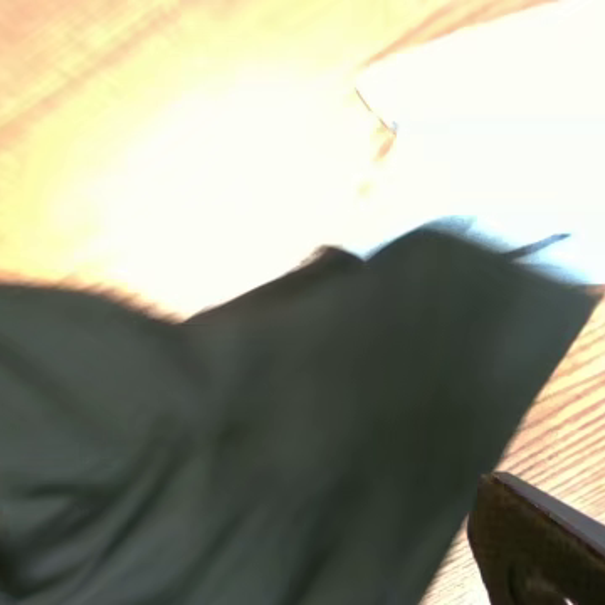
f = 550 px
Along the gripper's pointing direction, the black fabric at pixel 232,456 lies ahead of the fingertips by 15.8 cm.
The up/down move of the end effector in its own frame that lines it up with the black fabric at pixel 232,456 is 12.5 cm down.
